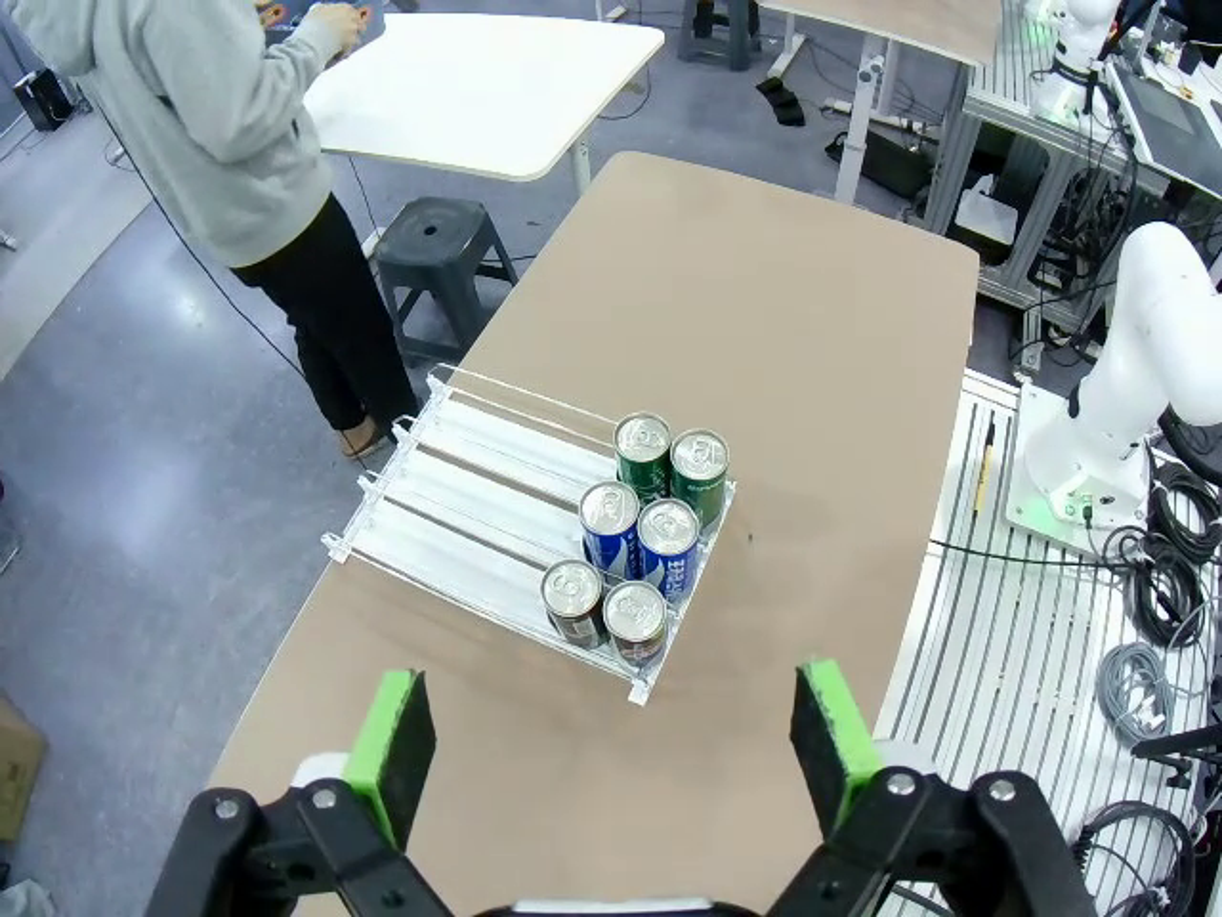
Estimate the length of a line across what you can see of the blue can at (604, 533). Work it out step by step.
Physical size: about 4.3 cm
Opposite edges: (585, 533), (636, 533)
Size in pixels = 636 - 585 = 51 px
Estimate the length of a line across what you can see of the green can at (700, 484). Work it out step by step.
Physical size: about 4.7 cm
Opposite edges: (671, 484), (724, 484)
Size in pixels = 724 - 671 = 53 px
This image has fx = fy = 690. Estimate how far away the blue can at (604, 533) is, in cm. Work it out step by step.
Depth = focal length * physical size / size in pixels = 690 * 4.3 / 51 = 58.2 cm
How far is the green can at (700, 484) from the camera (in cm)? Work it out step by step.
Depth = focal length * physical size / size in pixels = 690 * 4.7 / 53 = 61.2 cm
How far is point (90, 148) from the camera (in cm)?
263.5
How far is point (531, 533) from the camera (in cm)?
71.9
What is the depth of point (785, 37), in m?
2.736
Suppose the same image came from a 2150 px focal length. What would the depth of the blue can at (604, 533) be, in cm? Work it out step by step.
Depth = focal length * physical size / size in pixels = 2150 * 4.3 / 51 = 181.3 cm
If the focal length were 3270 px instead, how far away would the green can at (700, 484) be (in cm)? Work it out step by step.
Depth = focal length * physical size / size in pixels = 3270 * 4.7 / 53 = 290.0 cm
